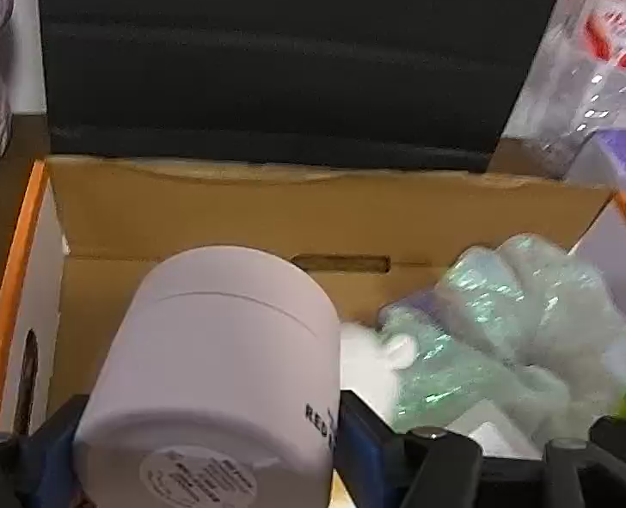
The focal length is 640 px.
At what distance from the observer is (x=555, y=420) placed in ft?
0.84

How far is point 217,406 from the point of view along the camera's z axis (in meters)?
0.11

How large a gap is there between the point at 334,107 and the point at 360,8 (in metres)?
0.06

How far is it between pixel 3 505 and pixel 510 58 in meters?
0.32

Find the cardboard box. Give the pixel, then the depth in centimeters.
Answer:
[307, 205], 33.2 centimeters

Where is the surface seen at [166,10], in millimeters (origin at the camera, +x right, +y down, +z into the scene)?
(-66, -115, 281)

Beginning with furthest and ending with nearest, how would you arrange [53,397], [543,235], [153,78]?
[543,235] → [153,78] → [53,397]

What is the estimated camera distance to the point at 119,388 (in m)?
0.11

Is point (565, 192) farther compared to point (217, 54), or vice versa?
point (565, 192)

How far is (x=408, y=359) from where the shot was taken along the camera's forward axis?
10.40 inches

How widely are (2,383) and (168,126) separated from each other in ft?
0.55

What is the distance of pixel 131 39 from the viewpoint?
290 mm

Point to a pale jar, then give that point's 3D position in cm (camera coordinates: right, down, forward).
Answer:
(212, 402), at (-1.7, 2.6, 10.9)

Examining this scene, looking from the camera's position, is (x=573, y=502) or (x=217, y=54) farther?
(x=217, y=54)

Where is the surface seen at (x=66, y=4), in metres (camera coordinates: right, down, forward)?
(-0.113, -0.119, 0.271)

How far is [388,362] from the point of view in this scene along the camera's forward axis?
0.858 feet

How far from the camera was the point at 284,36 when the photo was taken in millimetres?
300

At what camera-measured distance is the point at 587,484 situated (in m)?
0.09

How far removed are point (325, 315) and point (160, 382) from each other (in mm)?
46
